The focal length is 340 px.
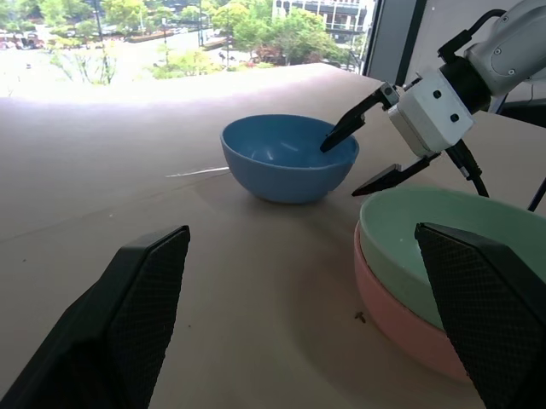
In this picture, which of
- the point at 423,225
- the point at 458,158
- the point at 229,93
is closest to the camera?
the point at 423,225

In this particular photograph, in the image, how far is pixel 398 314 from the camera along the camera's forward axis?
17.7 centimetres

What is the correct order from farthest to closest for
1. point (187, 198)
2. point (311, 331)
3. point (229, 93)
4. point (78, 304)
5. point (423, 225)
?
1. point (229, 93)
2. point (187, 198)
3. point (311, 331)
4. point (423, 225)
5. point (78, 304)

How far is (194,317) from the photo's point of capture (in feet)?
0.695

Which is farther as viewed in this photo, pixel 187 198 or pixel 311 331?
pixel 187 198

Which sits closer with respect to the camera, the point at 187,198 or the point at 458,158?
the point at 458,158

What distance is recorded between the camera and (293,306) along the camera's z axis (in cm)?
22.3

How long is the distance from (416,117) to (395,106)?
2.1 cm

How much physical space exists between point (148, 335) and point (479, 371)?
2.82 inches

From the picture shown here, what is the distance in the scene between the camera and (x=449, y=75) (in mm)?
259

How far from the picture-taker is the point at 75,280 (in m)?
0.235

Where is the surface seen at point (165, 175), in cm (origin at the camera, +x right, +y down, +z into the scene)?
(-11.6, -3.2, 36.7)

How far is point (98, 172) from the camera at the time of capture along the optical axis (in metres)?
0.368

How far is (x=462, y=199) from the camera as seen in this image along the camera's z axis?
0.238m

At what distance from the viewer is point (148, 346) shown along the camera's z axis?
71 mm

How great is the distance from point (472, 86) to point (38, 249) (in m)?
0.355

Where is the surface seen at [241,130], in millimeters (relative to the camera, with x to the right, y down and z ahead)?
(-34, -80, 366)

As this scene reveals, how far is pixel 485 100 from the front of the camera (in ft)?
0.849

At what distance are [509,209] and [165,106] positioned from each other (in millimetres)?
506

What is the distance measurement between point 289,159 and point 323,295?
0.642 feet

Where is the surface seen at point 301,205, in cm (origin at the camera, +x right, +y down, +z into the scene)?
(2.7, 0.1, 32.8)

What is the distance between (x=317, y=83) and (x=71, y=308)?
0.765 meters

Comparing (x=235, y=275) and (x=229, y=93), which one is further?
(x=229, y=93)
